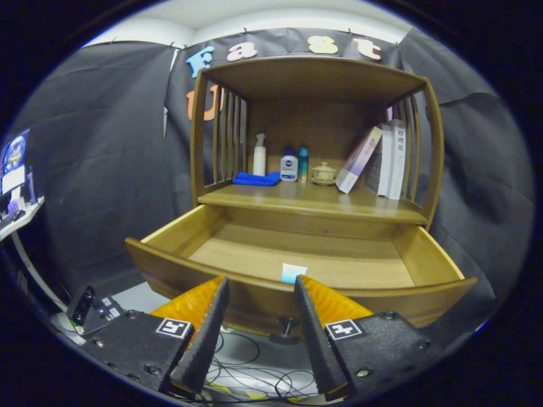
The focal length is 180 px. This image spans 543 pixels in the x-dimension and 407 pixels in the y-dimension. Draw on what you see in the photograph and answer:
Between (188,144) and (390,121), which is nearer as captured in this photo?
(390,121)

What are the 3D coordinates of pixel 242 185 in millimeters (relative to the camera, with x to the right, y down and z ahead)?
(-89, -63, 554)

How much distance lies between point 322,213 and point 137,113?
1204 millimetres

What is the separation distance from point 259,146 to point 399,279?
2.092ft

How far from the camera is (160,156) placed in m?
0.99

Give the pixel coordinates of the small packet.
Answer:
(294, 272)

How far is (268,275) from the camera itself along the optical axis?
1.027ft

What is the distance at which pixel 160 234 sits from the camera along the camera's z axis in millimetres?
266

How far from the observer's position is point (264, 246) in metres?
0.42

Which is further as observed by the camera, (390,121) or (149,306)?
(149,306)

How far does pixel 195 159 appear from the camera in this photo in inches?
15.13

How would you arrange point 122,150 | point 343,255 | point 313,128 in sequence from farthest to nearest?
point 122,150, point 313,128, point 343,255

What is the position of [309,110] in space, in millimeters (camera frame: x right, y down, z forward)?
(145, -401, 588)

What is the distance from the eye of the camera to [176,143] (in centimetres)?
103.2

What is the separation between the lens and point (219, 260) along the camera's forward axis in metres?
0.34

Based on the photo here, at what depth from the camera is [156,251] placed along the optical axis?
20.1 cm

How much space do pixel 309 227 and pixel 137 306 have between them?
1.03 metres

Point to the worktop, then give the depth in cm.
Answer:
[307,198], 42.6 cm

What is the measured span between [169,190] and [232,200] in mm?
949
